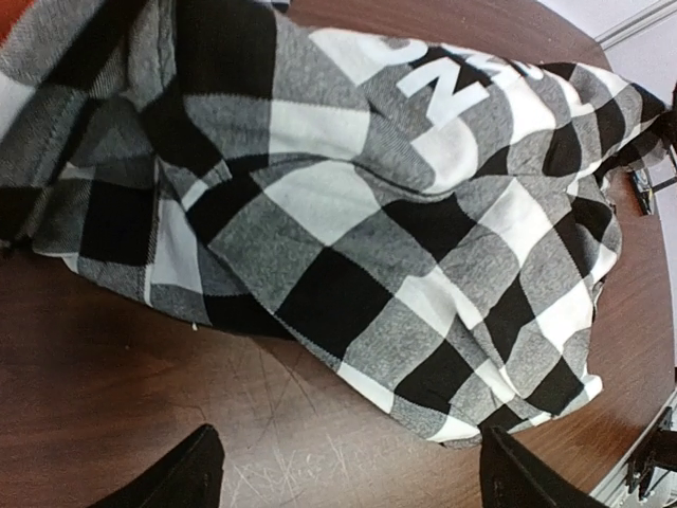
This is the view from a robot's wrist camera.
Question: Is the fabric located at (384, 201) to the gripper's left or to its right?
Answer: Right.

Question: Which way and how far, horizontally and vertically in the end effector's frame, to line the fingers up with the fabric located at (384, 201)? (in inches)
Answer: Right 0.6 inches, then up 1.7 inches.

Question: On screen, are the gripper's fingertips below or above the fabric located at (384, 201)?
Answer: Below.

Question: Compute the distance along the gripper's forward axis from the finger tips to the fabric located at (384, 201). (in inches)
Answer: ~4.3 inches.

